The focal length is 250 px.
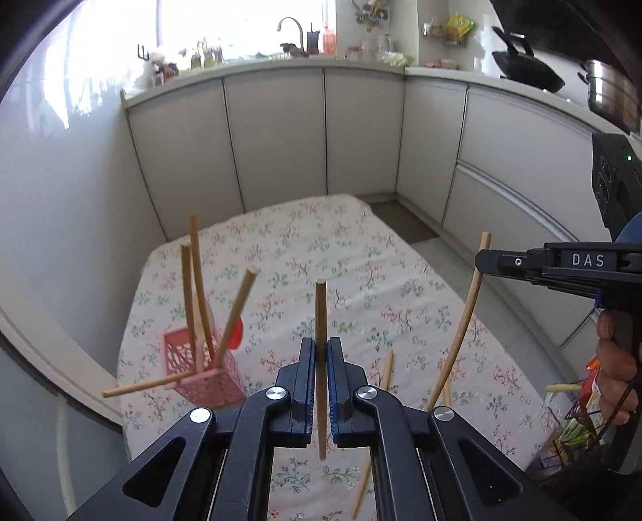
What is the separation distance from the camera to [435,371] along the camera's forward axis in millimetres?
316

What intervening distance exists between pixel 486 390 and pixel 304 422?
349mm

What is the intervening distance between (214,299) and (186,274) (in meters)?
0.264

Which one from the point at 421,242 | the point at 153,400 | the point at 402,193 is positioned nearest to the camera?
the point at 153,400

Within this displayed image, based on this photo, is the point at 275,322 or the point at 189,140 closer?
the point at 275,322

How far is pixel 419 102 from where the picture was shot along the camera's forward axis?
82.4 centimetres

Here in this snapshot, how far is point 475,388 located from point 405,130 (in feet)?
3.802

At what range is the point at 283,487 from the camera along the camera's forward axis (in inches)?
8.32

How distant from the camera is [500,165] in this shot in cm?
60.4

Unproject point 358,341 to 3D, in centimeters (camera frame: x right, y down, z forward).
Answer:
(5.4, 9.0, 36.0)

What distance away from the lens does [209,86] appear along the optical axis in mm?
633

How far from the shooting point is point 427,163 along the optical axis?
3.135 ft

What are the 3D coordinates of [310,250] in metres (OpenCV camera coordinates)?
(-0.025, -0.064, 0.519)

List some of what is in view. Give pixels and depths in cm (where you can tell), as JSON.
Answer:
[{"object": "red utensil", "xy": [237, 332]}, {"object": "floral tablecloth", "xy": [321, 249], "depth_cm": 52.0}, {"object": "wooden chopstick", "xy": [321, 313], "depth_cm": 11.8}, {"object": "pink lattice basket", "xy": [209, 372], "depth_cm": 22.0}]

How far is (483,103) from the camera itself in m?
0.545

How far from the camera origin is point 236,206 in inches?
40.41

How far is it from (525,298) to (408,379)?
2.308ft

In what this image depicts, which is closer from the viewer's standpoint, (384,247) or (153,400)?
(153,400)
